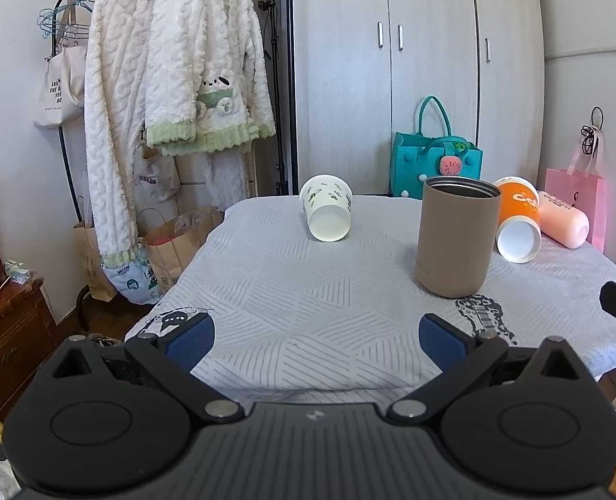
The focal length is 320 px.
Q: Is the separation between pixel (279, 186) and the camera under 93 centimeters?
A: Nope
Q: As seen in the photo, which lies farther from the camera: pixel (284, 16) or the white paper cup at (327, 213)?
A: Looks like pixel (284, 16).
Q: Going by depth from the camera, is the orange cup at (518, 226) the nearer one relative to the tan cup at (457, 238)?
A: Nope
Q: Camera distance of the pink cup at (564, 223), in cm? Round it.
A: Around 36 centimeters.
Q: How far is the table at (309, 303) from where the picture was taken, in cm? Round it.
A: The depth is 29 centimeters.
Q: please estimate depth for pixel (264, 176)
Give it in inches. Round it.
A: About 54 inches.
